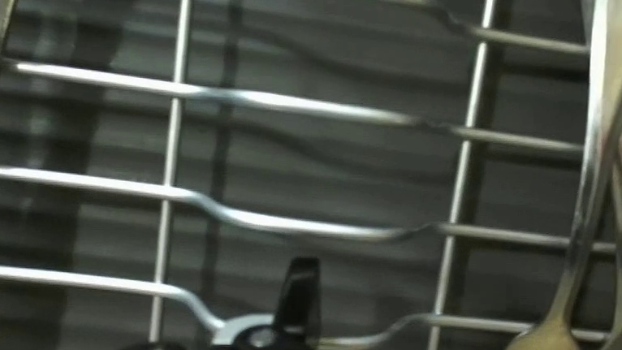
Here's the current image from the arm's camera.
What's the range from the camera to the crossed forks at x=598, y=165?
18.7 centimetres

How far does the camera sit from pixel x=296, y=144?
20.9 centimetres

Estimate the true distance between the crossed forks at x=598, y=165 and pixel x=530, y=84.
3.7 centimetres

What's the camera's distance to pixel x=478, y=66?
20.2 centimetres

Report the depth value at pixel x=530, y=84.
20.4 centimetres

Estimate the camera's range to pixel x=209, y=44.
20.8 centimetres

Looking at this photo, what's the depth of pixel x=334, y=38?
20.6 centimetres

